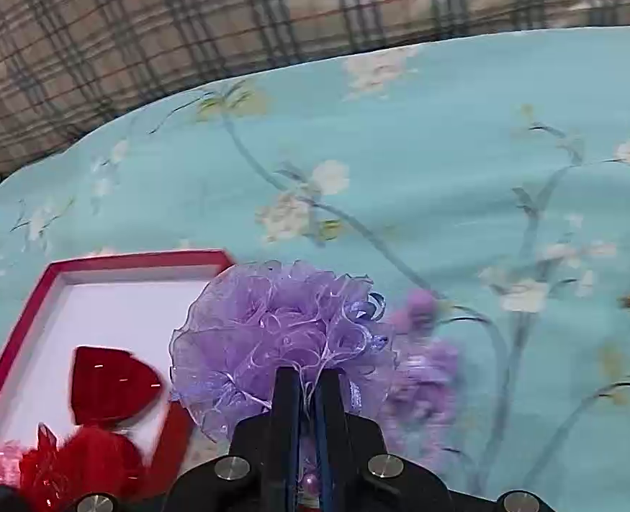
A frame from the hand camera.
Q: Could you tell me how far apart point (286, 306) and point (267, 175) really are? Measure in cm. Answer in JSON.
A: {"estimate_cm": 21.1}
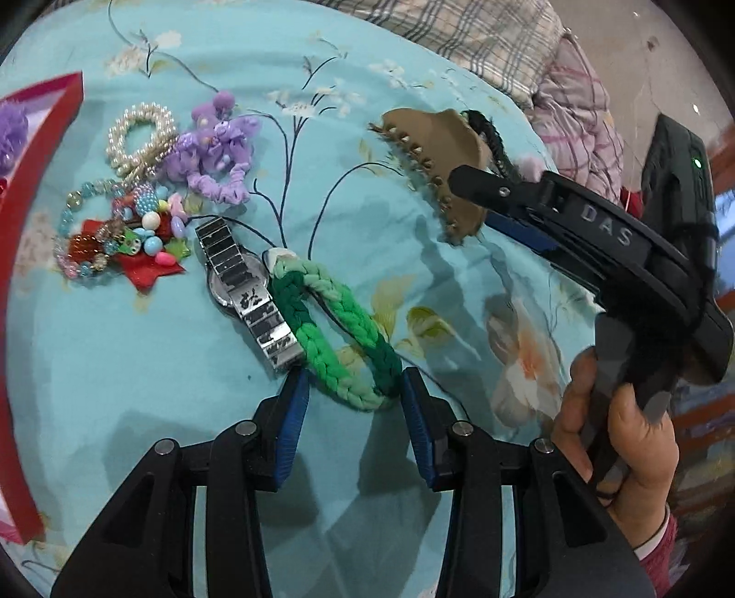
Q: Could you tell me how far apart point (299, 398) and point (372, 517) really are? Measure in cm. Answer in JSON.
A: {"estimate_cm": 7.0}
